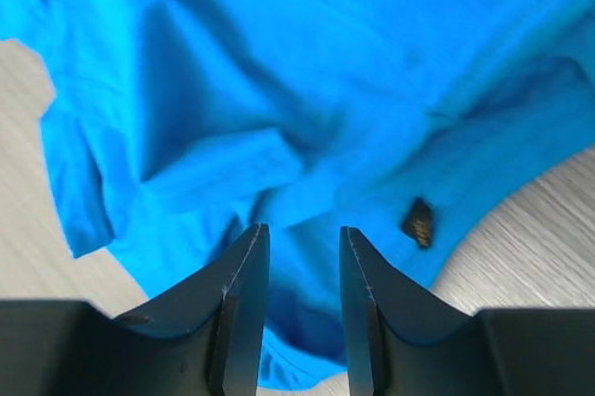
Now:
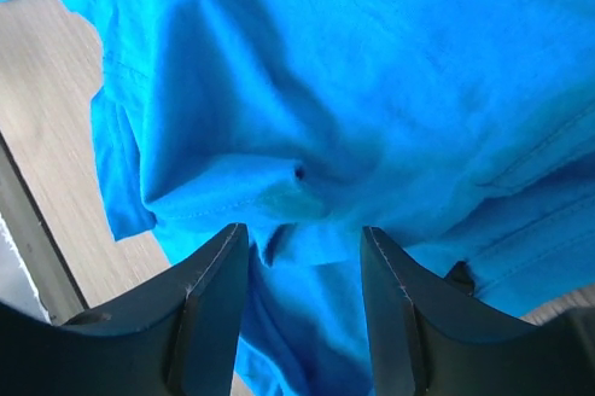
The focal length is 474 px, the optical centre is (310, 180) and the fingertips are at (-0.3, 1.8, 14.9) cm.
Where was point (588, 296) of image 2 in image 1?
[517, 200]
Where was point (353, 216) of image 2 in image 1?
[327, 171]
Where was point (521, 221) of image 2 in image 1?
[460, 150]
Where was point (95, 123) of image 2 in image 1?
[48, 141]
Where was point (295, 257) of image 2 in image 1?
[274, 220]
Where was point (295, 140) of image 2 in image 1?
[265, 116]
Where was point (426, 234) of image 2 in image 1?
[391, 172]
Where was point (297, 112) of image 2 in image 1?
[265, 92]
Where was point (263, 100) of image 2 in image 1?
[233, 86]
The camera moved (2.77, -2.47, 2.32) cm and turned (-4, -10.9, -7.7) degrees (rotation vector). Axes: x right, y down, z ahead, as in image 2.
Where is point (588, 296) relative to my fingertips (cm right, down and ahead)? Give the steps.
Same point in image 1: (517, 200)
Lens distortion: small
Corrected for the turn = (517, 200) rotated by (4, 10.9, 7.7) degrees = (632, 204)
Parallax in y = 204 - 296 = -92 px
Pixels from centre = 204 - 180 = 24 px
Depth = (focal length * move down - pixels from centre * move ahead) / parallax = (474 * (-2.47) - 24 * 2.32) / (-92) = (-1170.78 - 55.68) / (-92) = -1226.46 / (-92) = 13.3 cm
Right of the camera = (x - centre x) * depth / focal length = (588 - 310) * 13.3 / 474 = 7.8 cm
Down from the camera = (y - centre y) * depth / focal length = (296 - 180) * 13.3 / 474 = 3.3 cm
Offset = (right, down, depth) - fingertips = (7.8, 3.3, 13.3) - (-0.3, 1.8, 14.9) = (8.1, 1.5, -1.6) cm
Between the fingers? no
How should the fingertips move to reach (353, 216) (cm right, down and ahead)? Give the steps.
Same point in image 1: (327, 171)
Lens distortion: small
Corrected for the turn = (327, 171) rotated by (4, 10.9, 7.7) degrees = (422, 146)
Parallax in y = 146 - 216 = -70 px
Pixels from centre = 146 - 180 = -34 px
Depth = (focal length * move down - pixels from centre * move ahead) / parallax = (474 * (-2.47) - (-34) * 2.32) / (-70) = (-1170.78 - (-78.88)) / (-70) = -1091.9 / (-70) = 15.6 cm
Right of the camera = (x - centre x) * depth / focal length = (353 - 310) * 15.6 / 474 = 1.4 cm
Down from the camera = (y - centre y) * depth / focal length = (216 - 180) * 15.6 / 474 = 1.2 cm
Offset = (right, down, depth) - fingertips = (1.4, 1.2, 15.6) - (-0.3, 1.8, 14.9) = (1.7, -0.6, 0.7) cm
Between the fingers? maybe
